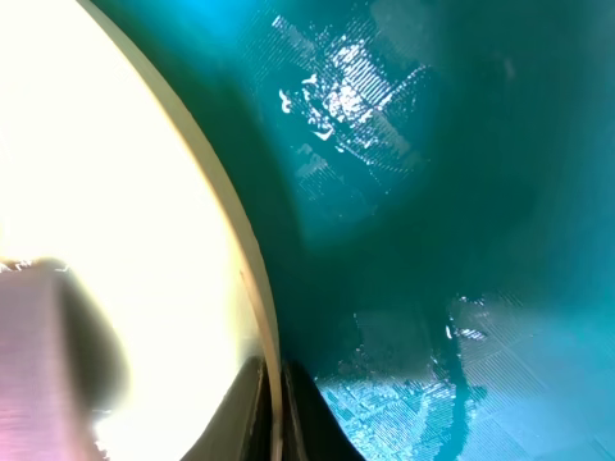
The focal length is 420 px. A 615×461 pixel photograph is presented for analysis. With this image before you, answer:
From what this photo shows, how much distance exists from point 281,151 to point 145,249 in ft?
0.14

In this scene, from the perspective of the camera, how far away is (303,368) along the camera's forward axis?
0.284 feet

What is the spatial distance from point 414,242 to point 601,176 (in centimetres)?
3.0

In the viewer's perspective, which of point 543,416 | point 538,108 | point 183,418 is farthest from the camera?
point 183,418

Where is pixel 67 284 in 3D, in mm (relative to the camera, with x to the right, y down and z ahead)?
(-64, 14, 105)

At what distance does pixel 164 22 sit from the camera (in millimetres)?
73

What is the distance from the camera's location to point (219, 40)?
7.1cm

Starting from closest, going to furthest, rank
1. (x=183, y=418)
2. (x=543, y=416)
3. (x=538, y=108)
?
(x=538, y=108) < (x=543, y=416) < (x=183, y=418)

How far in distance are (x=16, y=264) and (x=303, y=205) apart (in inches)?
3.34

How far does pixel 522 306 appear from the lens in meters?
0.08

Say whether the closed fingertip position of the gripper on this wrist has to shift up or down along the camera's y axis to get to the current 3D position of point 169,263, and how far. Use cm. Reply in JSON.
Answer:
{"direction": "up", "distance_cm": 2.7}

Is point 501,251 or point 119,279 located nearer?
point 501,251

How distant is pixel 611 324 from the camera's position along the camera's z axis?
0.248 ft

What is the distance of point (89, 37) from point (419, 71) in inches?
2.45

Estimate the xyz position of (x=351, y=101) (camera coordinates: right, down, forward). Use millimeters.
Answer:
(7, -22, 71)

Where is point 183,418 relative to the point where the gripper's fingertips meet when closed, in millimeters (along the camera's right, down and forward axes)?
(-26, 17, 18)

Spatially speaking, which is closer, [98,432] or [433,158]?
[433,158]

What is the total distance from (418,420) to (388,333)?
2.4 cm

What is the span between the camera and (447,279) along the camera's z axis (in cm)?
8.0

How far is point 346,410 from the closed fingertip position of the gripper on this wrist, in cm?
1.9

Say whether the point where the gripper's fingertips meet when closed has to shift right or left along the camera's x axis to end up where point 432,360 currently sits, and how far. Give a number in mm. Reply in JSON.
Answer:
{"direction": "right", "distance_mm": 34}

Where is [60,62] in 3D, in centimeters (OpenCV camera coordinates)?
(-5.0, -3.5, 8.0)

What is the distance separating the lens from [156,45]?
0.248ft

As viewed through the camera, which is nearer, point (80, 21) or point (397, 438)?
point (80, 21)

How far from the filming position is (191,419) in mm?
111

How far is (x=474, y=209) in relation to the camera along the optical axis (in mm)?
73

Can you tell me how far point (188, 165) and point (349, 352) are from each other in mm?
52
